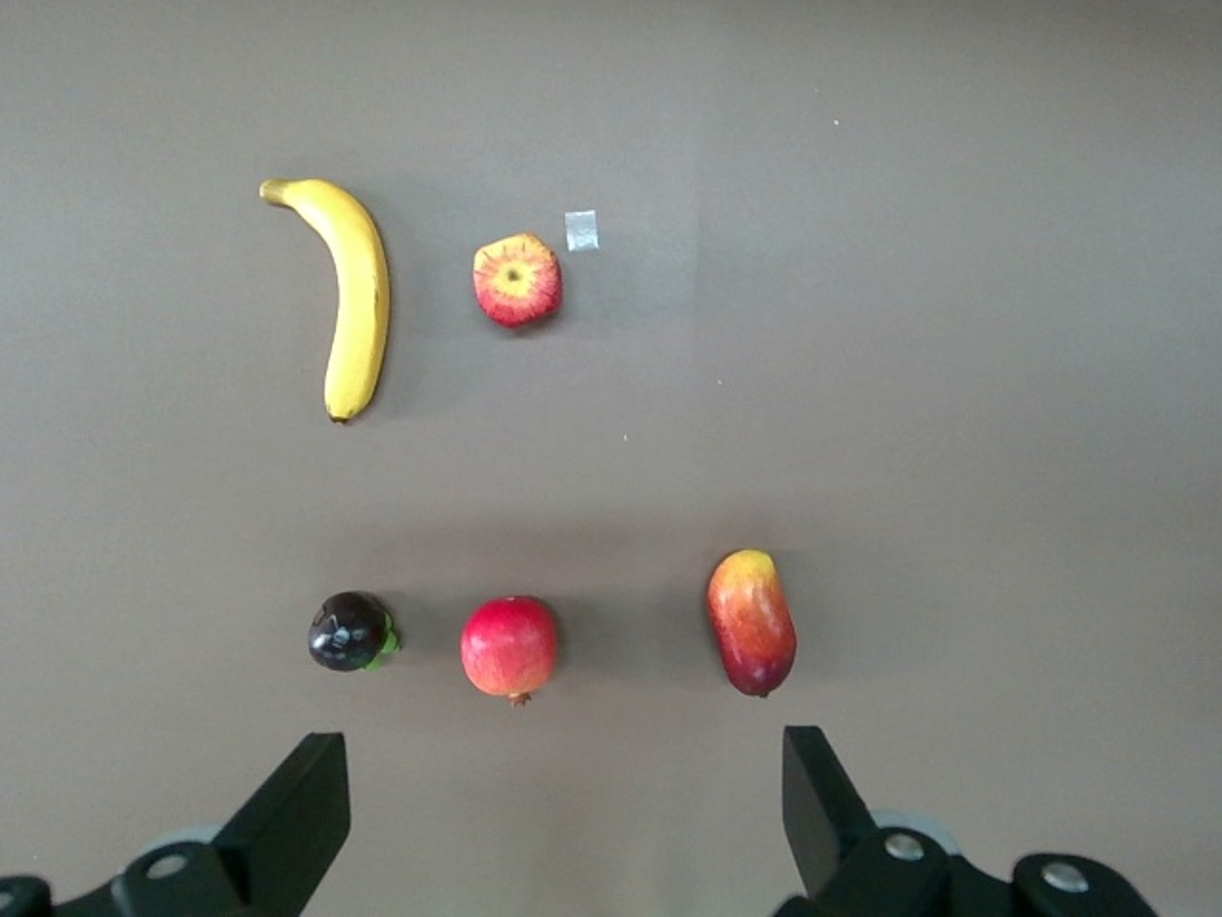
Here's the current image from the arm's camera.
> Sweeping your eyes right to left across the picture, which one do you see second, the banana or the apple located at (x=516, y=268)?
the banana
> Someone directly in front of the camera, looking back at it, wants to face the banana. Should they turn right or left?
right
